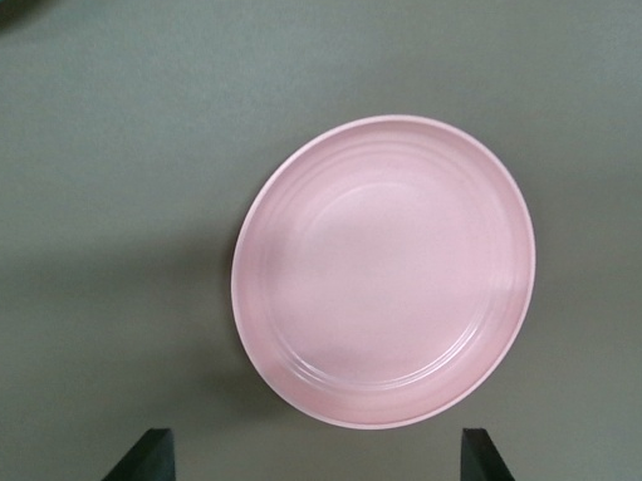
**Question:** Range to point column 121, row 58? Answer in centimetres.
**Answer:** Measured from the camera, point column 121, row 58 is 26.7 centimetres away.

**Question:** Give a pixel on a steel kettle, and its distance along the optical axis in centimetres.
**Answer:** I can't see the steel kettle here.

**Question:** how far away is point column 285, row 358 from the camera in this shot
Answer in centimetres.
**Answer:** Relative to the camera, point column 285, row 358 sits at a depth of 30.3 centimetres.

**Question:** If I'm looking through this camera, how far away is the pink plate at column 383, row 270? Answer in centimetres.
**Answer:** Looking through the camera, the pink plate at column 383, row 270 is about 31.7 centimetres away.

